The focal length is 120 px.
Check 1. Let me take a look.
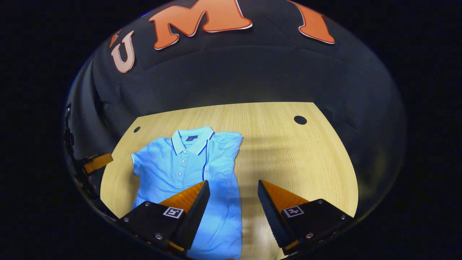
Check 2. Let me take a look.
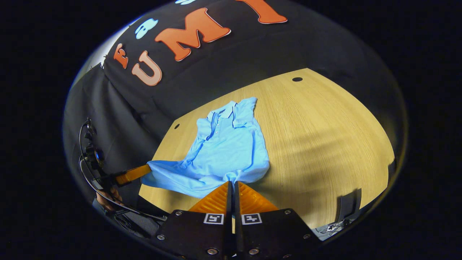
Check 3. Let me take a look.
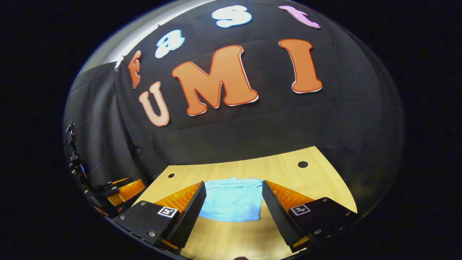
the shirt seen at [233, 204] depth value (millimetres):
372
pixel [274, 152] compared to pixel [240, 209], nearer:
pixel [240, 209]
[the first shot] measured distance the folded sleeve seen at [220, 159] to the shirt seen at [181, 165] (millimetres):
130
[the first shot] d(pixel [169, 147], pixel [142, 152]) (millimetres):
148
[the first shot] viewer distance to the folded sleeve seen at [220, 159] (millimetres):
305
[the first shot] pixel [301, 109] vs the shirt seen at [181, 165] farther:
pixel [301, 109]
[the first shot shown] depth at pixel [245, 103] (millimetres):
503
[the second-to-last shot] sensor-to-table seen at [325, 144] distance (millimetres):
205
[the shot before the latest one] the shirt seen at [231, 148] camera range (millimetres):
353
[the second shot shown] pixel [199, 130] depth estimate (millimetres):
511
